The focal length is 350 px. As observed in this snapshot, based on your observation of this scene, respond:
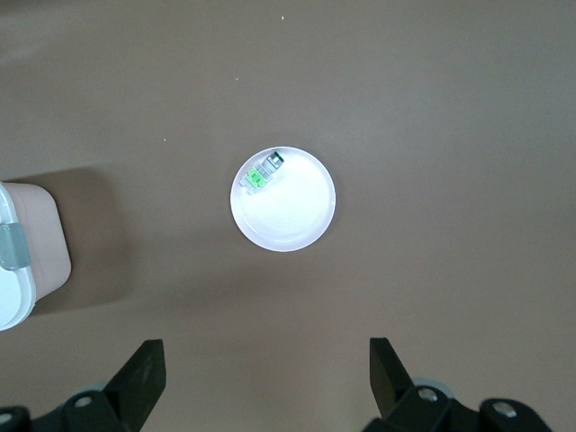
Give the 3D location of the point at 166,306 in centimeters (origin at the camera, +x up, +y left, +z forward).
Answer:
(-16.9, 23.3, 65.7)

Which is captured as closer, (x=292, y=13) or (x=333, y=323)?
(x=292, y=13)

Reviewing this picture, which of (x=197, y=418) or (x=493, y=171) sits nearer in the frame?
(x=493, y=171)

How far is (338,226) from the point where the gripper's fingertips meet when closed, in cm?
48.2

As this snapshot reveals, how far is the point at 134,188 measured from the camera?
63.2cm

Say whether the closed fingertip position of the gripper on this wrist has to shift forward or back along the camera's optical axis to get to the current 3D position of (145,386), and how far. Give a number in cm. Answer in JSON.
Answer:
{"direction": "back", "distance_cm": 3.5}

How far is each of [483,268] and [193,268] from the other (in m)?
0.54

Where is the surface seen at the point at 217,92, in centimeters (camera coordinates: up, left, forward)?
(22.0, 12.8, 61.0)

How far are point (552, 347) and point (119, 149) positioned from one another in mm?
885

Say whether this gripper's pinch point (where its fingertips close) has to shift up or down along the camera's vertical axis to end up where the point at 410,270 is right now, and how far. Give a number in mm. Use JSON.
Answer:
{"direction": "down", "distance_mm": 38}

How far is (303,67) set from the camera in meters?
0.60

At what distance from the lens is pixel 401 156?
61.7 cm

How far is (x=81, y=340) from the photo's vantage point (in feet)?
2.19

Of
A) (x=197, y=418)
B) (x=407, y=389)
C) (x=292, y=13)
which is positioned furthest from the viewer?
(x=197, y=418)

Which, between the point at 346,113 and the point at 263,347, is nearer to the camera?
the point at 346,113

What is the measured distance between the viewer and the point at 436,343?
65.6 centimetres

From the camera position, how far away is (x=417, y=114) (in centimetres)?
60.8

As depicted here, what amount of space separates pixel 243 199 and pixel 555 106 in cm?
57.1

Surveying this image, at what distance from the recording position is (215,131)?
0.62 meters

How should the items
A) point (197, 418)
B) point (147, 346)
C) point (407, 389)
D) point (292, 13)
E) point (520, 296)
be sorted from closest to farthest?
point (407, 389) → point (147, 346) → point (292, 13) → point (520, 296) → point (197, 418)

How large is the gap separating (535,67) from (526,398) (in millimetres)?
612

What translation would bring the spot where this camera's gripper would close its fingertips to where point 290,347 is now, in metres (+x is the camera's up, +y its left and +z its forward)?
(-0.189, -0.011, 0.499)

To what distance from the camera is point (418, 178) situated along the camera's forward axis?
0.62m

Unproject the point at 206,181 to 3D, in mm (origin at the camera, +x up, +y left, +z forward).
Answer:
(65, 151, 628)

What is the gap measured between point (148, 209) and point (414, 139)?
1.620ft

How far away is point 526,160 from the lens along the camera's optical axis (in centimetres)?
61.4

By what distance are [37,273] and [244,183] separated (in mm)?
350
